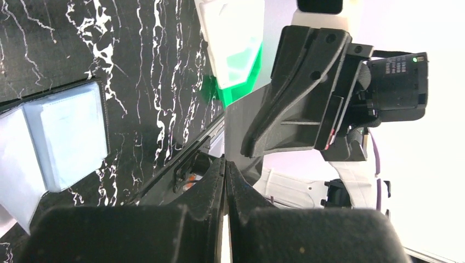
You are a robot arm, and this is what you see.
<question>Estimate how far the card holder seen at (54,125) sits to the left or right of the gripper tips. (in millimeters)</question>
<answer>154 to the left</answer>
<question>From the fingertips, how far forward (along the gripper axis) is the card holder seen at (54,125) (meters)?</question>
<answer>0.059</answer>
